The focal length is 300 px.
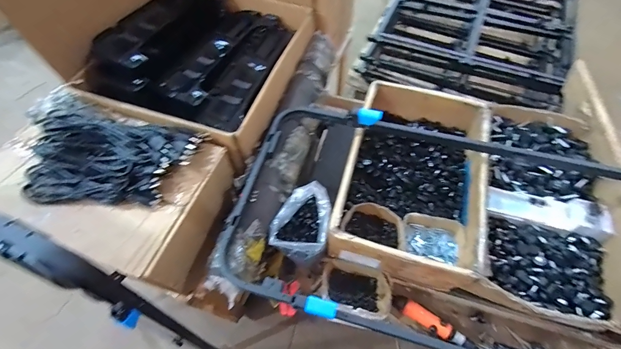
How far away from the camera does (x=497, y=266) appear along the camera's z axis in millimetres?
760

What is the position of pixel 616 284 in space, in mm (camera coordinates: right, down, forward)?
(731, 264, 719)

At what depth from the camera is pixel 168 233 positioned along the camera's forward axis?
0.64 m

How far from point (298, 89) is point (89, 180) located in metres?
0.59

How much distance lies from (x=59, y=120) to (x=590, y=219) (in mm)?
1333

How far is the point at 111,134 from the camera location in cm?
68.3

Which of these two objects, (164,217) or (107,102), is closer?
(164,217)

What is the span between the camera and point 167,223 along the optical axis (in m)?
0.66

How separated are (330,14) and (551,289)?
1.02m

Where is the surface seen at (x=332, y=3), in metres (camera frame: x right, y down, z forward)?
(0.074, -0.585, 1.029)

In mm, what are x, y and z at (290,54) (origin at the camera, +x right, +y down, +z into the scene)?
(-60, -370, 924)

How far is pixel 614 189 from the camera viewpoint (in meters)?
0.77

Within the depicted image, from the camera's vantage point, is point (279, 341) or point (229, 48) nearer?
point (229, 48)

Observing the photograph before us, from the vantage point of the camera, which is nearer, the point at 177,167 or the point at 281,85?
the point at 177,167

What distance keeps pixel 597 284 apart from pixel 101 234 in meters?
1.16

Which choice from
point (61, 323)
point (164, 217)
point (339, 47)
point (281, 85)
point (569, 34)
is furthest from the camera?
point (569, 34)

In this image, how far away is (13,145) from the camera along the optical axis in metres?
0.76

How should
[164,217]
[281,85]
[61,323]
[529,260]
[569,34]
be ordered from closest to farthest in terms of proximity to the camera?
[164,217], [529,260], [281,85], [61,323], [569,34]

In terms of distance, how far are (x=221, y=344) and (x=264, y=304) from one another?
24.2 centimetres

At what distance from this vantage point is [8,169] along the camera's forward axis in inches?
28.78

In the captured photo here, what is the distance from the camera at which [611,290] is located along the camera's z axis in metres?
0.72

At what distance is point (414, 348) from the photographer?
51.27 inches

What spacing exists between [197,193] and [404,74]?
151.5cm
